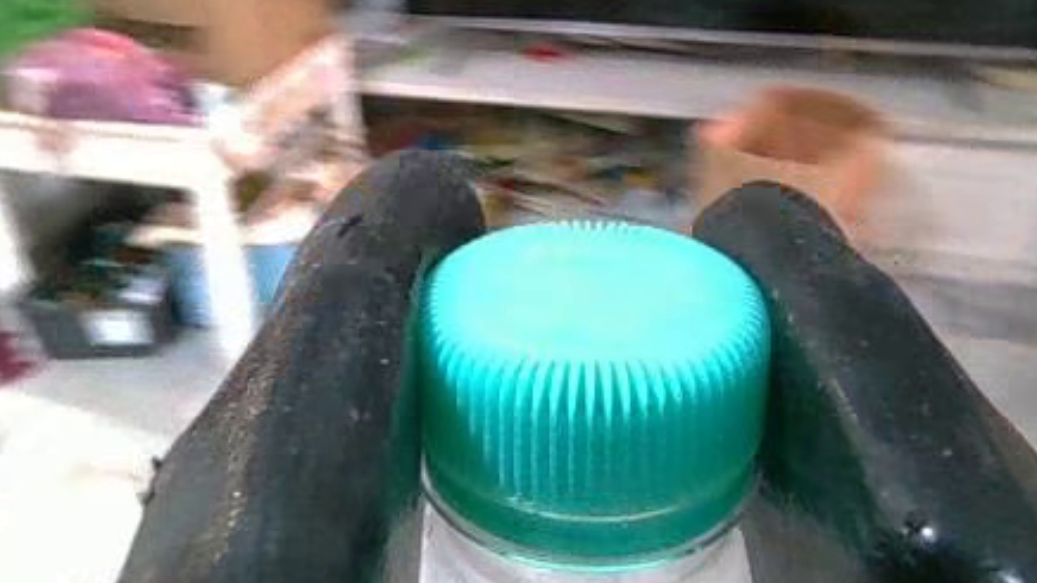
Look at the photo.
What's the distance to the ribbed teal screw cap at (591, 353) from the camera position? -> 6.9 cm
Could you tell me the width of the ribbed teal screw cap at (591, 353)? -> 2.6 cm
